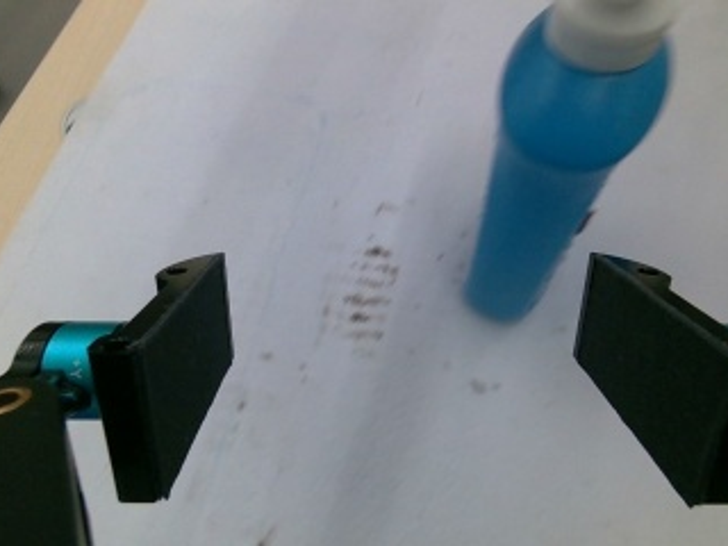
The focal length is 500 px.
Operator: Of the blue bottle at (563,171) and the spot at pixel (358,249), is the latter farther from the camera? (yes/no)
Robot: Yes.
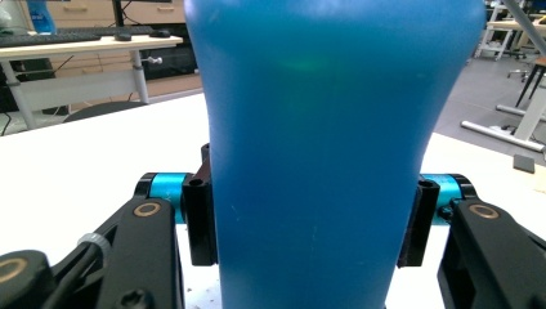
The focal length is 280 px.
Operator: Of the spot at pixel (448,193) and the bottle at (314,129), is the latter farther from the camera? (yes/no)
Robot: No.
